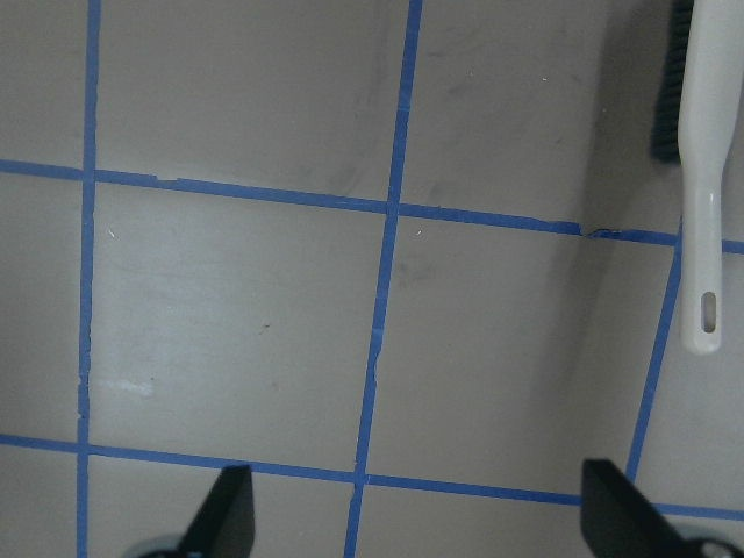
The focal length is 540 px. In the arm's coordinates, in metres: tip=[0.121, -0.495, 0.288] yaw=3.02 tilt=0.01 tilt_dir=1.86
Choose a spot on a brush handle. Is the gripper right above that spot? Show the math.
Brush handle: pixel (714, 64)
Where the gripper would land: (390, 310)
Error right in the picture ~ 0.219 m
Error up in the picture ~ 0.174 m
Picture right, in the arm's axes = (cos(yaw), sin(yaw)) = (cos(3.02), sin(3.02)) = (-0.993, 0.121)
Picture up, in the arm's axes = (-sin(yaw), cos(yaw)) = (-0.121, -0.993)
Move = error right * picture right + error up * picture up = 0.219 * (-0.993, 0.121) + 0.174 * (-0.121, -0.993) = (-0.239, -0.146) m
New position = tip + move = (0.121, -0.495) + (-0.239, -0.146) = (-0.118, -0.641) m
Distance to move = sqrt((-0.239)**2 + (-0.146)**2) = 0.280 m
Lined up (within 0.02 m)? 0.280 >= 0.02, so no
